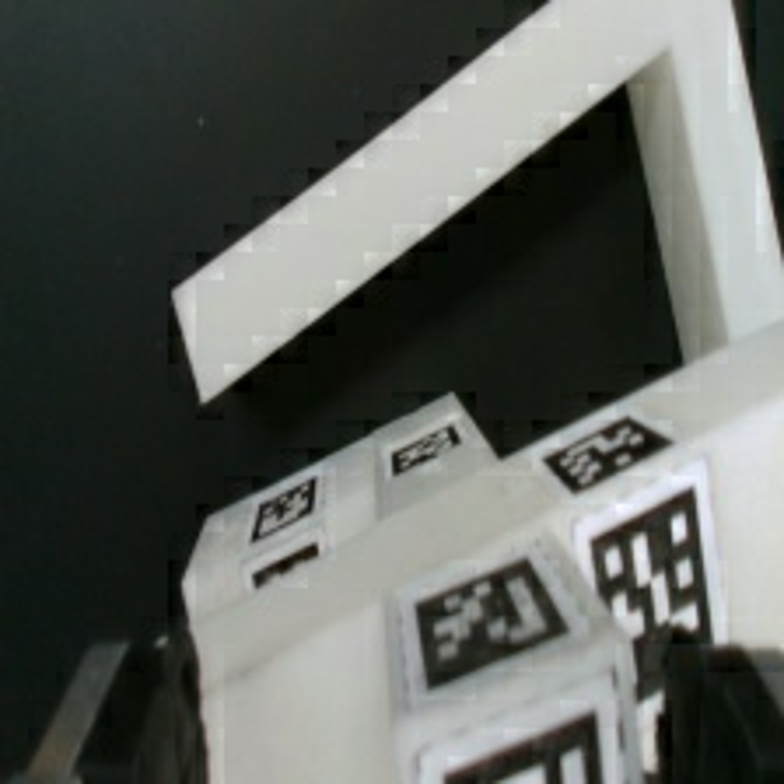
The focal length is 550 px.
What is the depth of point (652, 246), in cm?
19.9
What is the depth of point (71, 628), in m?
0.199
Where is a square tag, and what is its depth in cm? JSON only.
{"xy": [610, 449], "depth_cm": 10.9}
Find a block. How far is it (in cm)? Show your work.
Pixel: (509, 666)
Opposite edges: (392, 670), (626, 656)
Apparent size = sqrt((626 - 392)^2 + (670 - 656)^2) = 234 px
Real size: about 3.1 cm
Depth = focal length * real size / apparent size = 550 * 3.1 / 234 = 7.3 cm
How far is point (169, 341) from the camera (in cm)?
19.3
